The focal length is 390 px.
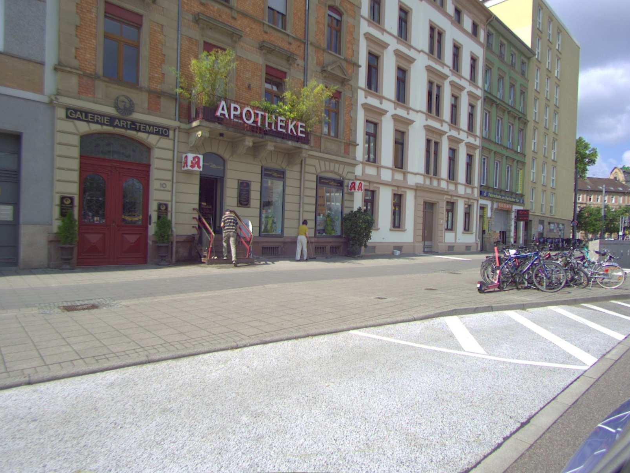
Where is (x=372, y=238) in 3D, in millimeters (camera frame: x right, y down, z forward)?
(3025, 92, 20800)

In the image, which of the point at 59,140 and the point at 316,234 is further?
the point at 316,234

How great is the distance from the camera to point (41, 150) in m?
10.5

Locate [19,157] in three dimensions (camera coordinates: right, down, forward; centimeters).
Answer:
(-823, -211, 1049)

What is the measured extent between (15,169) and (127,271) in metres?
4.11

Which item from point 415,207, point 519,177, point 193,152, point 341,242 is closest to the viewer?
point 193,152

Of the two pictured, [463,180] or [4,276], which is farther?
[463,180]

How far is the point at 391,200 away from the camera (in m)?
21.8

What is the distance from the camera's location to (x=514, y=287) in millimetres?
10192

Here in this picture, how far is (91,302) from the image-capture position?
667 centimetres

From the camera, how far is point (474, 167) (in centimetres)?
2880

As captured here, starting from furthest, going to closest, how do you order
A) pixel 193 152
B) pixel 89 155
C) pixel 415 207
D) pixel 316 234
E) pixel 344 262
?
pixel 415 207, pixel 316 234, pixel 344 262, pixel 193 152, pixel 89 155

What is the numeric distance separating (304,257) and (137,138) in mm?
7512

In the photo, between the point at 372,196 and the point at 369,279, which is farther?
the point at 372,196

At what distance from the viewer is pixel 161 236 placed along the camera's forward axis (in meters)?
12.4

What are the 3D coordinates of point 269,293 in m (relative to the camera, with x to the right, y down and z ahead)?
(-0.93, 1.11, 7.92)

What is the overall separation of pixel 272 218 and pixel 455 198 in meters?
15.5

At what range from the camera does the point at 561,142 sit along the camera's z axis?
41909 millimetres

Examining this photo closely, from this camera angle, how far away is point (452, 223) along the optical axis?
89.3ft

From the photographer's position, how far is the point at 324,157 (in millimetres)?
17776

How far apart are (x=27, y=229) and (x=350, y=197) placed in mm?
13171

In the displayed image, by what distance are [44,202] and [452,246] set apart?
23.5m

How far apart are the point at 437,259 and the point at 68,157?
16.0 m
